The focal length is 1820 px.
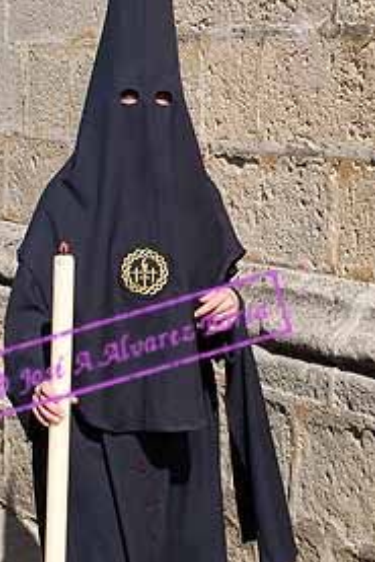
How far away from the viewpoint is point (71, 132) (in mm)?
7178

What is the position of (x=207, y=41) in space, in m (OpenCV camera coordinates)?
(0.07, -0.81, 6.15)

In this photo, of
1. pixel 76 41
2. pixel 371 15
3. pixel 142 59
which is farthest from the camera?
pixel 76 41

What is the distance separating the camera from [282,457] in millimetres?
5638

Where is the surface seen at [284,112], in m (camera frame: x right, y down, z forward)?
(0.31, -0.53, 5.79)

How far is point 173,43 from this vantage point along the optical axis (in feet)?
14.2

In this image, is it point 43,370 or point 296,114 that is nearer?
point 43,370

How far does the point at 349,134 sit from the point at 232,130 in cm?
63

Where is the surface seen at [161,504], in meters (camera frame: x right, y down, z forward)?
(-0.06, 0.55, 4.48)

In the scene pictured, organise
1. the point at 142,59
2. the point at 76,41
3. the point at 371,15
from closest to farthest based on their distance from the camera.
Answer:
the point at 142,59 < the point at 371,15 < the point at 76,41

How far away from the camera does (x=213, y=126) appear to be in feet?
20.1

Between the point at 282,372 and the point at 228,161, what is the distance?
84 cm

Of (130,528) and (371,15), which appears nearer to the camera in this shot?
(130,528)

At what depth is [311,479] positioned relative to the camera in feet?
18.1

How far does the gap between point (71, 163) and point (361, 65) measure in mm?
1335

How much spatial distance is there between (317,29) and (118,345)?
1662 mm

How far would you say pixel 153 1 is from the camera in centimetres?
426

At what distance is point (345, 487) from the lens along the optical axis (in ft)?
17.6

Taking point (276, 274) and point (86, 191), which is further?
point (276, 274)

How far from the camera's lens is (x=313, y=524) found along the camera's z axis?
5515mm

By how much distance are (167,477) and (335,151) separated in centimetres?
148

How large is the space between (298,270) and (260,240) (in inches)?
9.4

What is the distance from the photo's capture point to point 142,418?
14.3 feet
